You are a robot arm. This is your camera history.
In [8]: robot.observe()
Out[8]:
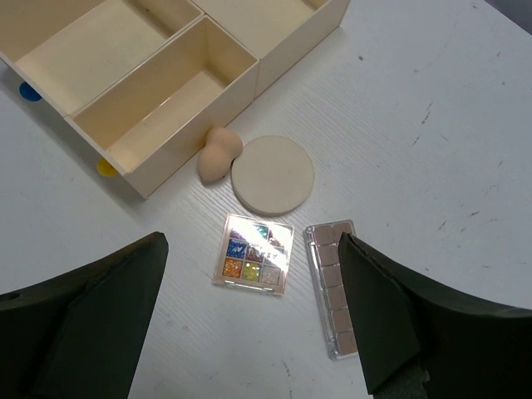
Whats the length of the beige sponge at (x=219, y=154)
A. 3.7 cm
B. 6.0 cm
B
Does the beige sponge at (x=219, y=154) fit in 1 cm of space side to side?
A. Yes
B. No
B
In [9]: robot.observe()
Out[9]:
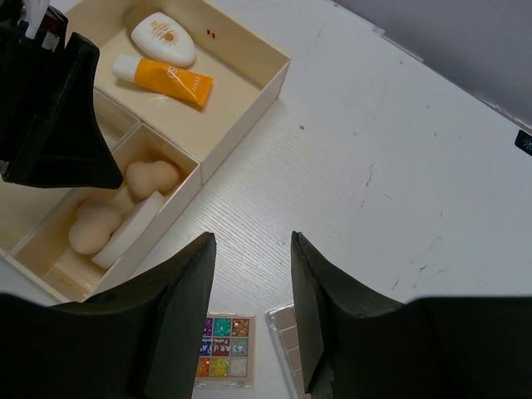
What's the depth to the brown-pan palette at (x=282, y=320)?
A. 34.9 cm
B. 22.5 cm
A
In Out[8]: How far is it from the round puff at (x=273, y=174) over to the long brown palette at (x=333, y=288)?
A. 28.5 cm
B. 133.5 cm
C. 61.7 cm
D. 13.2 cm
D
